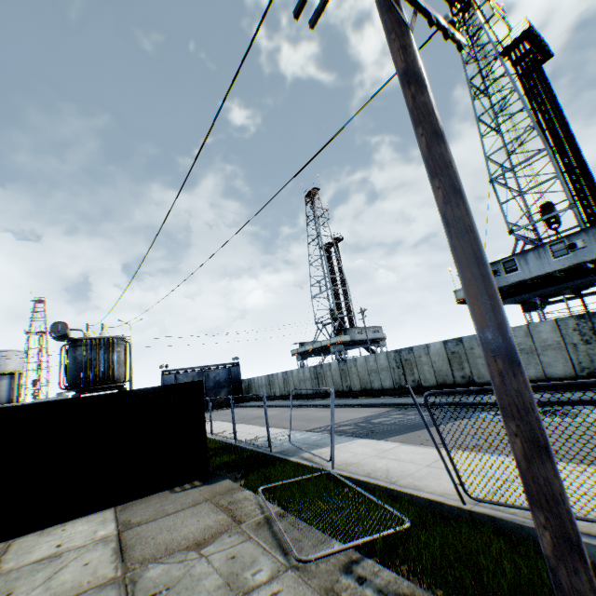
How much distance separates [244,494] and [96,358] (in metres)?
13.8

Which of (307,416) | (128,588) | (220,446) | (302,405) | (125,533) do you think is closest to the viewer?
(128,588)

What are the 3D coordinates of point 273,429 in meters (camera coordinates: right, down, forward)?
(-1.36, 7.28, 16.47)

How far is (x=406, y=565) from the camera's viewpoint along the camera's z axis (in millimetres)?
4246

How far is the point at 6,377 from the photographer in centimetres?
4256

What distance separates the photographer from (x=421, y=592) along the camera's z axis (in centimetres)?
348

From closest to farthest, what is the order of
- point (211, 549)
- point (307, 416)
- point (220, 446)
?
point (211, 549) → point (220, 446) → point (307, 416)

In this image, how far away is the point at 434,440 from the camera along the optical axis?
5484 millimetres

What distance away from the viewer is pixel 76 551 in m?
5.85

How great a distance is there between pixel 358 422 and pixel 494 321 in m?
15.3

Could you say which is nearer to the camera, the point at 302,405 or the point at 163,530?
the point at 163,530

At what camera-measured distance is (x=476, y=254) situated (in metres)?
2.14

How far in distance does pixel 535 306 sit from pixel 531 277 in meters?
11.4

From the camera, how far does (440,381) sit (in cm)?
1981

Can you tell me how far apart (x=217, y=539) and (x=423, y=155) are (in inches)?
269

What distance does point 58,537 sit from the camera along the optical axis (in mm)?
6645

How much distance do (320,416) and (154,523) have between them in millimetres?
14436

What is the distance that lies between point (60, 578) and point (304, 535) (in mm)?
4148

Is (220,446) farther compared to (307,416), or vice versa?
(307,416)

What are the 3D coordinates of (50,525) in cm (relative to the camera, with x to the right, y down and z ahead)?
(-613, 565, 739)

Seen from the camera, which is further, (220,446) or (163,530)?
(220,446)

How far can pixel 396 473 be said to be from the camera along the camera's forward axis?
7270mm

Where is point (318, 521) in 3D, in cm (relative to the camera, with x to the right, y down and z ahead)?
(37, 416, 554)
